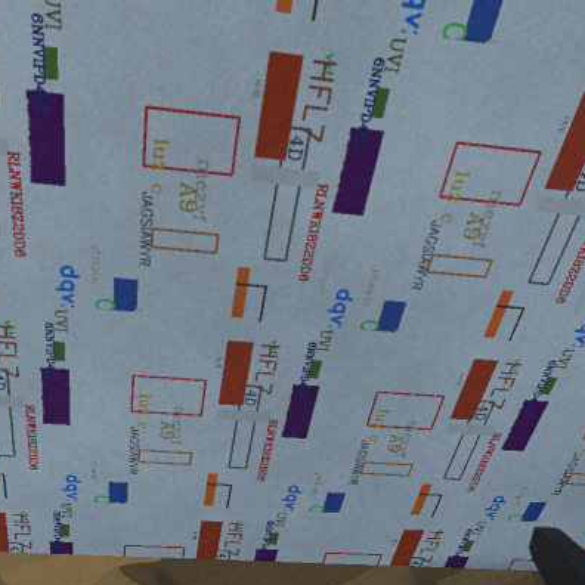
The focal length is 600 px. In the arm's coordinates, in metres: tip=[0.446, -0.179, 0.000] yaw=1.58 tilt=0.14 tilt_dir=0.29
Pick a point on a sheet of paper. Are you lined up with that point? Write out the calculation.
Sheet of paper: pixel (220, 276)
Where the gripper would land: (211, 361)
Gap right in the picture ~ 0.003 m
Gap up in the picture ~ 0.022 m
Picture right, in the arm's axes = (cos(yaw), sin(yaw)) = (cos(1.58), sin(1.58)) = (-0.009, 1.000)
Picture up, in the arm's axes = (-sin(yaw), cos(yaw)) = (-1.000, -0.009)
Move = gap right * picture right + gap up * picture up = 0.003 * (-0.009, 1.000) + 0.022 * (-1.000, -0.009) = (-0.022, 0.003) m
Goal = tip + move = (0.446, -0.179) + (-0.022, 0.003) = (0.424, -0.176) m
Length of the move = sqrt((-0.022)**2 + 0.003**2) = 0.022 m
Lined up (within 0.02 m)? 0.022 >= 0.02, so no
